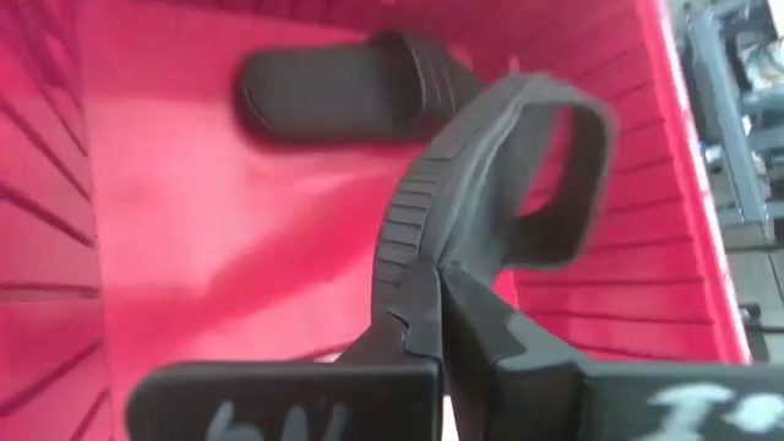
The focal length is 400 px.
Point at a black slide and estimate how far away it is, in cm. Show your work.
Location: (376, 91)
Opposite edges: (358, 44), (358, 141)
Span in the image = 141 - 44 = 97 px
Physical span ~ 9.8 cm
Depth = focal length * physical span / span in the image = 400 * 9.8 / 97 = 40.4 cm
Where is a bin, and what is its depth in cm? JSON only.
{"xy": [189, 230], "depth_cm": 31.2}
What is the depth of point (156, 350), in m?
0.287
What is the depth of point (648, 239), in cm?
33.7
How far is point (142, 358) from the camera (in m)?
0.281
